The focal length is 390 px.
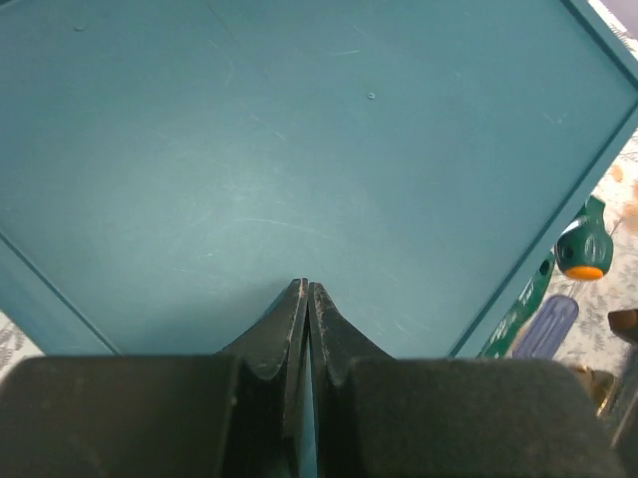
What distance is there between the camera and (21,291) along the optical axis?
12.7cm

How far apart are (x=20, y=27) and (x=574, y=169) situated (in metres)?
0.257

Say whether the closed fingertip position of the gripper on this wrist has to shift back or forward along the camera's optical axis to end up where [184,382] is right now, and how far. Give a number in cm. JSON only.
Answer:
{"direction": "back", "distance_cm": 11.8}

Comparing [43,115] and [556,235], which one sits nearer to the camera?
[43,115]

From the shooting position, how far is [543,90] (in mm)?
210

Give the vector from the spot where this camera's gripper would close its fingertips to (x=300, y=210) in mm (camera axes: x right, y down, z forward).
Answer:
(-3, -31, 10)

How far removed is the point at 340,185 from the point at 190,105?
0.068m

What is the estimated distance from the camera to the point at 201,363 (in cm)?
3.3

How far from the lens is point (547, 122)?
0.207m

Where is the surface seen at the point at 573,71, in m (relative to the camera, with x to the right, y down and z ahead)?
(0.149, -0.097, 0.219)

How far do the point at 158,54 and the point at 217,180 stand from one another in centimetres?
5.6

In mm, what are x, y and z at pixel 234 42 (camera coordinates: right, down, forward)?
(-32, -85, 164)

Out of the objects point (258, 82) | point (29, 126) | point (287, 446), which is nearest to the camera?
point (287, 446)

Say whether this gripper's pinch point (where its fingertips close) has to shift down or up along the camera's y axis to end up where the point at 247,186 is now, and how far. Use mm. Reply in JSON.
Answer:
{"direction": "up", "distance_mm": 40}

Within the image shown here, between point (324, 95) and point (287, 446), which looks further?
point (324, 95)

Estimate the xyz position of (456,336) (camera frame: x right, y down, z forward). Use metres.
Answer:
(0.062, 0.040, 0.167)

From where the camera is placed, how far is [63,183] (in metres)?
0.136

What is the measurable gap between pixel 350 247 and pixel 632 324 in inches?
7.74

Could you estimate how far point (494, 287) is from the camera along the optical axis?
0.178 metres

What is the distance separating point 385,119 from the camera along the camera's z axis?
0.179m

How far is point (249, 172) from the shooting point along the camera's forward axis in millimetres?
156

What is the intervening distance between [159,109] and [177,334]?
8.6 centimetres

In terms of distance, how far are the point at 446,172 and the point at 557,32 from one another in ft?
0.405

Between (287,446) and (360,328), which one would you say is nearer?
(287,446)

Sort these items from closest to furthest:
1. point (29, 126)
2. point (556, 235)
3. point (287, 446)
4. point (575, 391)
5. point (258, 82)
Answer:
point (575, 391) < point (287, 446) < point (29, 126) < point (258, 82) < point (556, 235)

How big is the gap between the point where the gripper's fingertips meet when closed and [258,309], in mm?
20

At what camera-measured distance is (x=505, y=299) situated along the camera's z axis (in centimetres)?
17.7
